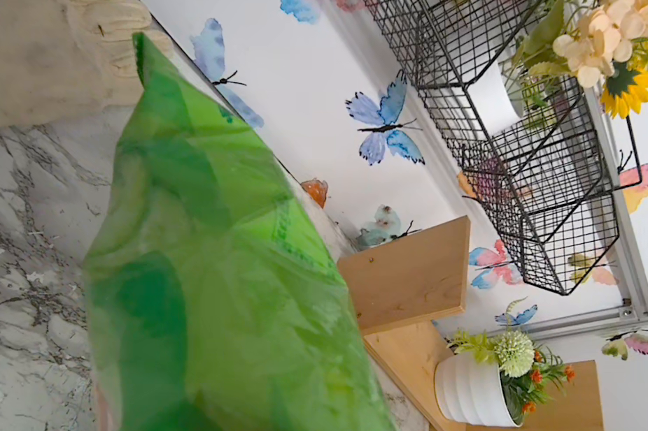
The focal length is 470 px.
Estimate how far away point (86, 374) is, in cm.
39.2
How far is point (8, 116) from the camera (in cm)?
37.7
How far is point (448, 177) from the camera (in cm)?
71.0
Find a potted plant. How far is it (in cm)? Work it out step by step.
Pixel: (499, 374)
Opposite edges: (435, 377), (573, 377)
Span in pixels = 573 - 435 = 138 px
Actual span: about 21.3 cm
Depth = focal length * actual span / span in pixels = 470 * 21.3 / 138 = 72.5 cm
